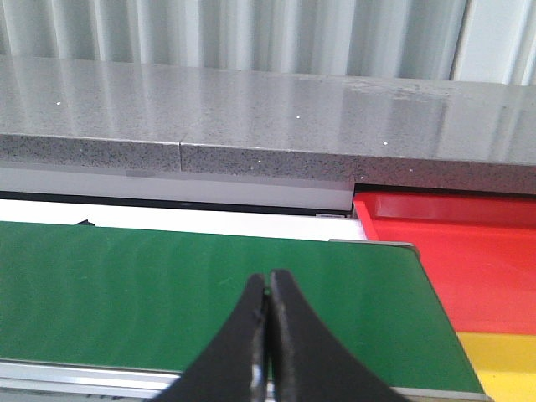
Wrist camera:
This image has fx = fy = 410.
(1) Quick sanity check: is the red tray located at x=469, y=252 closer than 700 millimeters to the end effector tips?
Solution: yes
(2) Quick sanity check: is the green belt located at x=168, y=293 closer than 300 millimeters to the end effector tips?
Solution: yes
(3) Quick sanity check: is the yellow tray located at x=502, y=361 closer than 100 millimeters to the end effector tips?
Solution: no
